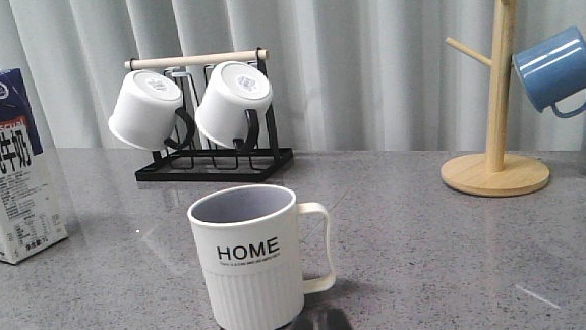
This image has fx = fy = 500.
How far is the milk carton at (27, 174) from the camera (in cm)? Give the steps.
Physical size: about 17.3 cm
Endpoints: (27, 100), (27, 257)
Apparent size = 257 - 100 = 157 px
Distance from the camera = focal length * physical size / apparent size = 500 * 17.3 / 157 = 55.1 cm
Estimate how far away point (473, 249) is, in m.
0.482
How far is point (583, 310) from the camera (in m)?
0.378
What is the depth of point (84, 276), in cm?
51.7
